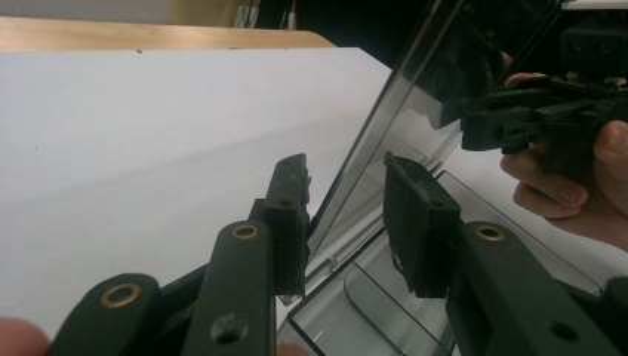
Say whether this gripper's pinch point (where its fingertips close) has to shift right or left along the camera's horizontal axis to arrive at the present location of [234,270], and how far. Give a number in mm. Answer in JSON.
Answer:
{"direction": "left", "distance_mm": 24}

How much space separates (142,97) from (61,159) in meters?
0.087

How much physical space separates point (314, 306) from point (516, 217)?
269mm

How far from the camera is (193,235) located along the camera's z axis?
0.175m

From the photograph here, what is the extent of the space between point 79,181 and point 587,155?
317 millimetres

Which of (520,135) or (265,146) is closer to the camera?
(520,135)

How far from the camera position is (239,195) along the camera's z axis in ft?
0.690

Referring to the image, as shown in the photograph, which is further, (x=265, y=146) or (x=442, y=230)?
(x=265, y=146)

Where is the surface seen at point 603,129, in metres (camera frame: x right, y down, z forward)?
(0.172, -0.029, 0.189)

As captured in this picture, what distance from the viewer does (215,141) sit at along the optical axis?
241mm

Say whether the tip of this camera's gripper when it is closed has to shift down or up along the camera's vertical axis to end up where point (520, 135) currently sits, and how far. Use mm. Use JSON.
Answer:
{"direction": "up", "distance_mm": 33}

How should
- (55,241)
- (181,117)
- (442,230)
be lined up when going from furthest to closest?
(181,117), (55,241), (442,230)

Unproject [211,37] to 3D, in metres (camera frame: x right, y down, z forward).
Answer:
(-0.137, -0.187, 0.426)

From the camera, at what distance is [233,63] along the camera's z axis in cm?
35.2

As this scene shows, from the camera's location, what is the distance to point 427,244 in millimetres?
72

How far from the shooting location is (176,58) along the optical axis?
0.311 m

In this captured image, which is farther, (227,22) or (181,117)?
(227,22)

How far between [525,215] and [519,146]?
0.181 meters

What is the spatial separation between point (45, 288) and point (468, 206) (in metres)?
0.318

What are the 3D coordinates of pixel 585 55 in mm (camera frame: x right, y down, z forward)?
(192, -86, 225)

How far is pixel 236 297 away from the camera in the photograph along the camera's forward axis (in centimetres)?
5.4

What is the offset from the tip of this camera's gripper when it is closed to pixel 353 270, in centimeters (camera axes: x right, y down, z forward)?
(1.5, 4.9, 8.4)

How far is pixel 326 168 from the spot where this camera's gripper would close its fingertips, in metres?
0.158

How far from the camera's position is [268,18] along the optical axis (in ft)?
4.739

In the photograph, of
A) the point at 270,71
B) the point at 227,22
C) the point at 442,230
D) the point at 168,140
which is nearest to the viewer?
the point at 442,230

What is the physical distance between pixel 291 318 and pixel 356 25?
1.096 m

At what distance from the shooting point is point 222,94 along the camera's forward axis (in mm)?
295
